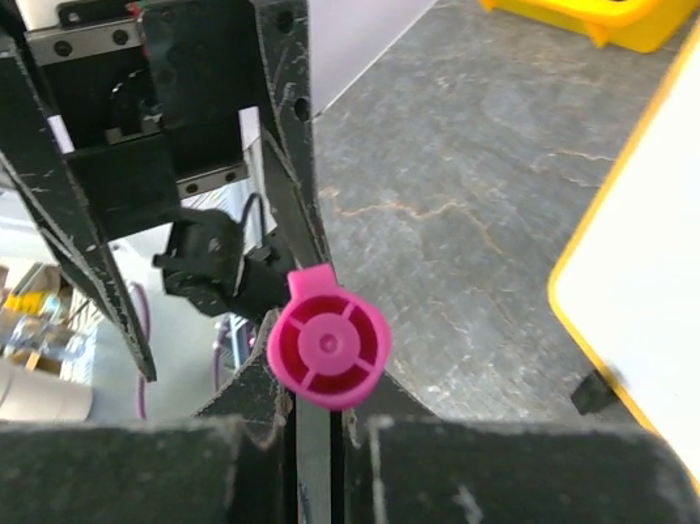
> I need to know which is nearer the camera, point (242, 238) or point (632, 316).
Point (632, 316).
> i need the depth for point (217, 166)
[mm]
233 millimetres.
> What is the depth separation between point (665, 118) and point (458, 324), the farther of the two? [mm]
151 millimetres.
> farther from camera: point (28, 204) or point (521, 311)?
Point (521, 311).
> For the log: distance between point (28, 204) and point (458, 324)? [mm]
315 millimetres.
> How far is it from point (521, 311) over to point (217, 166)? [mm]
248 millimetres.
